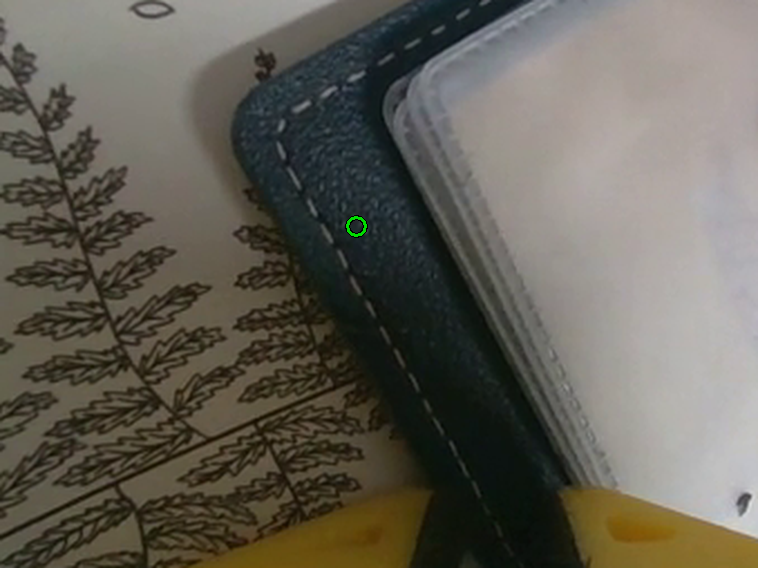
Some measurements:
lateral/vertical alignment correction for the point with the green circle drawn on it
left by 0.6 inches / up by 1.3 inches
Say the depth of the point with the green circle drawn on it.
3.2 inches
